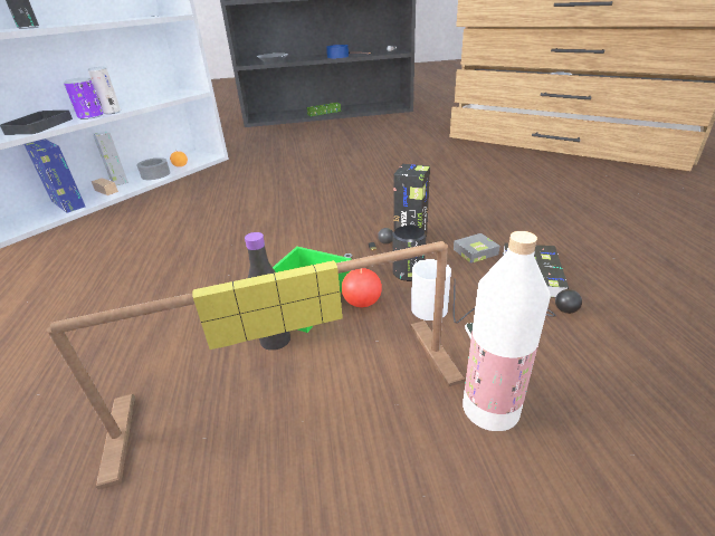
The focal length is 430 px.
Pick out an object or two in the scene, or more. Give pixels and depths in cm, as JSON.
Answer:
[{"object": "box", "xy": [476, 248], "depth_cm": 102.9}, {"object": "mug", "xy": [427, 288], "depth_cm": 81.7}, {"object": "bottle", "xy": [505, 336], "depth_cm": 54.0}]

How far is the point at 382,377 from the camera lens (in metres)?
0.74

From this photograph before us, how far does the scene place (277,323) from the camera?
62.2 centimetres

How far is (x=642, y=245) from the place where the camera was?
1055 millimetres

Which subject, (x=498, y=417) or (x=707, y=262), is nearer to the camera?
(x=498, y=417)

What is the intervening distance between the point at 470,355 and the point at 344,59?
6.113 feet

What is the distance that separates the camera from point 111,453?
62.8cm

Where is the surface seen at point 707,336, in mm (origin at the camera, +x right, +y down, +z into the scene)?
(646, 127, 784)

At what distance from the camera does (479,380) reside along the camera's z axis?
0.60m

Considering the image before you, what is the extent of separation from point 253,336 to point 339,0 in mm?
2063

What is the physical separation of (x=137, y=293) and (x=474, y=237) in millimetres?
821

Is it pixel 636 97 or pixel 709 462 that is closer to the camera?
pixel 709 462

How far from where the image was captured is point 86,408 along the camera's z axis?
716 millimetres

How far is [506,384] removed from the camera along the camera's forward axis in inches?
23.01

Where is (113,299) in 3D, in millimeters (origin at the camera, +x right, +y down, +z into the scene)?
(-558, 73, 972)

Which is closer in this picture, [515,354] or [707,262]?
[515,354]

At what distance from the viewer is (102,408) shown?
61.5 cm

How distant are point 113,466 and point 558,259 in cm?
93.4
